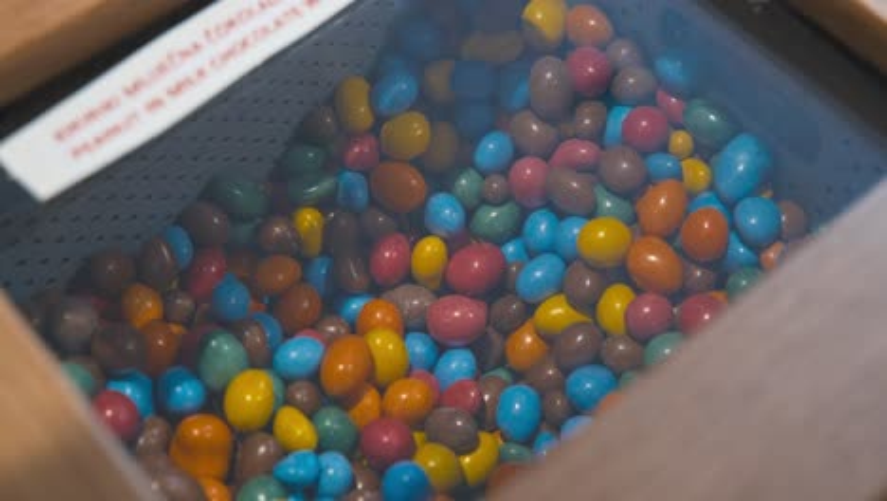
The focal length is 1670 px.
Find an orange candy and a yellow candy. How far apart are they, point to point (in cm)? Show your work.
Orange candy: at (201, 446), depth ~ 40.2 cm
Yellow candy: at (249, 399), depth ~ 41.6 cm
Offset across the image ~ 1.4 cm
Depth offset = 41.6 - 40.2 = 1.4 cm
Distance = sqrt(offset across the image**2 + depth offset**2) = sqrt(1.4**2 + 1.4**2) = 2.0 cm
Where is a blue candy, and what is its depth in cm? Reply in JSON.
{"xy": [742, 167], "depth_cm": 43.2}
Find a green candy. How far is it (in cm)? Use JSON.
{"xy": [220, 359], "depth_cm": 40.8}
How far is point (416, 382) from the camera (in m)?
0.429
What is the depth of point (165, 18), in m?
0.370
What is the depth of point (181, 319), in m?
0.408
